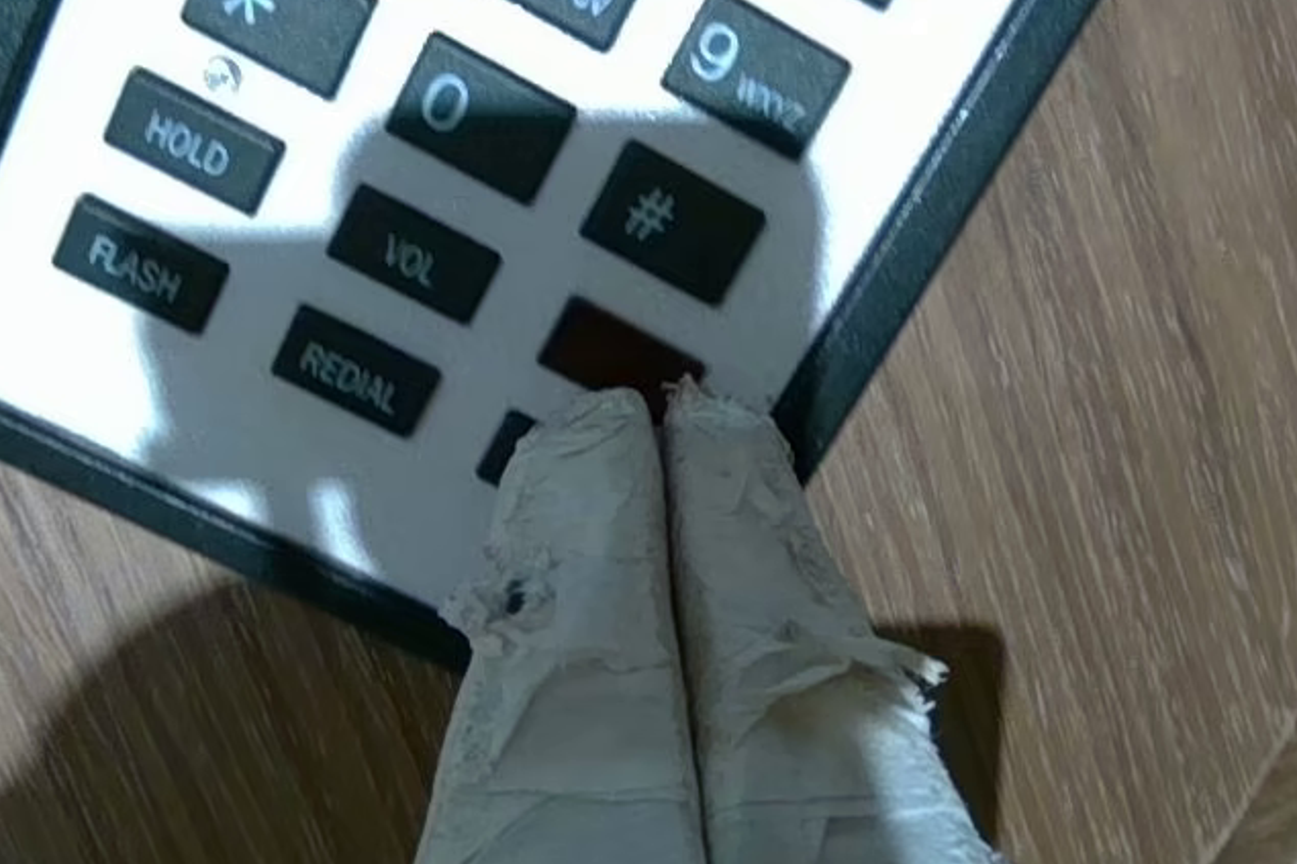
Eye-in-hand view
Estimate, in the real 3D scene, the distance from the dark red key seen at <619, 350> to the cream keypad panel. Use meters. Digits only. Answer: 0.022
Estimate the physical length of the hash key seen at <670, 221> from the picture. Use meters. Digits only. Answer: 0.014
What depth does the camera see the cream keypad panel at (meters)? Digits only. Answer: 0.117
depth of the dark red key seen at <619, 350>
Use meters. Digits only. Answer: 0.123
